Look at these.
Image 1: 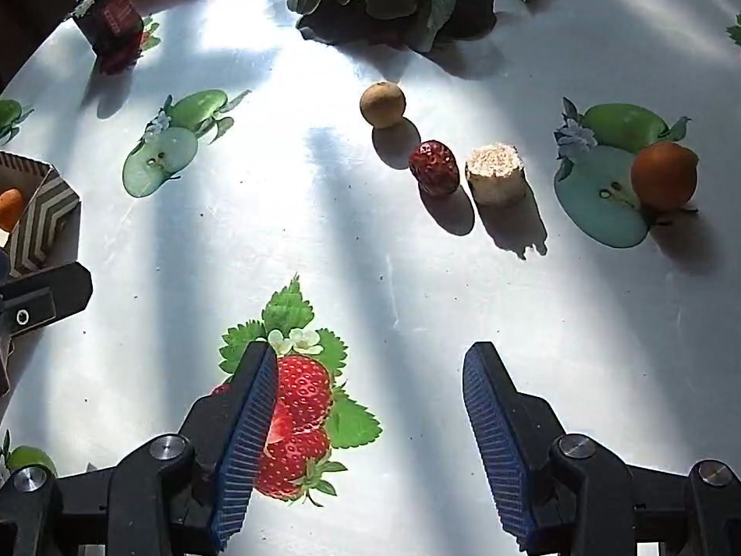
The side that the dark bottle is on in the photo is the left.
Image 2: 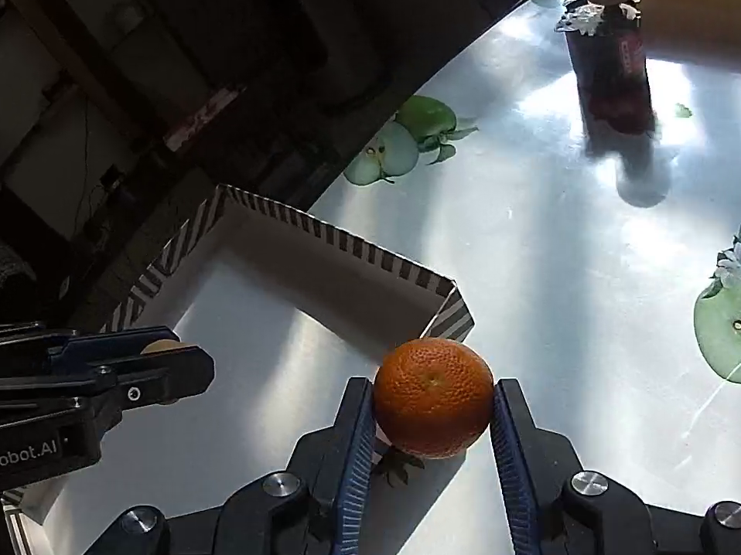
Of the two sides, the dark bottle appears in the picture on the right.
